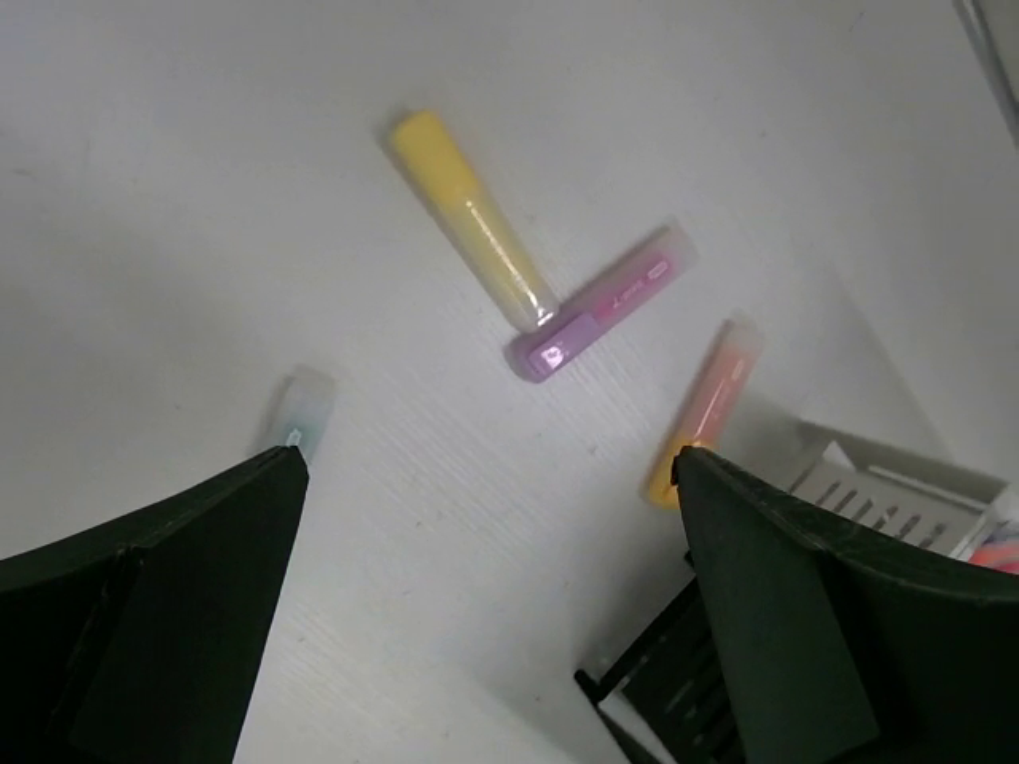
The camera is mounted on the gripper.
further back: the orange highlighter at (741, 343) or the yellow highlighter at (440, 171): orange highlighter
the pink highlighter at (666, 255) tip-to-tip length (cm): 12
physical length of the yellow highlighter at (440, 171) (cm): 12
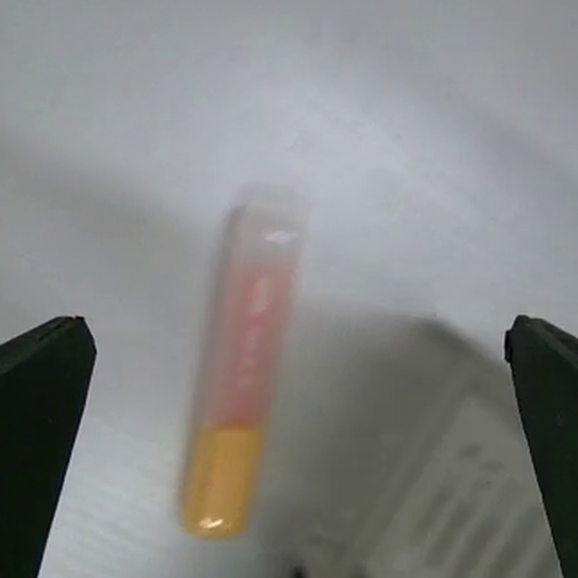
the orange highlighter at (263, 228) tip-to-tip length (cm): 12
